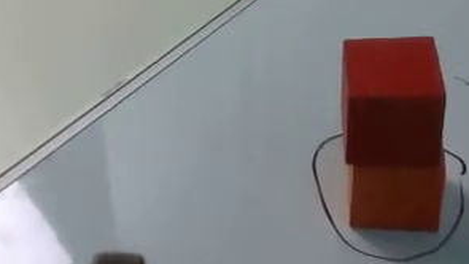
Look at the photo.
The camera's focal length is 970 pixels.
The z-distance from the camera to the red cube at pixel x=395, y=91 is 48.8 cm.
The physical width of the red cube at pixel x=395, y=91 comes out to 5.0 cm.
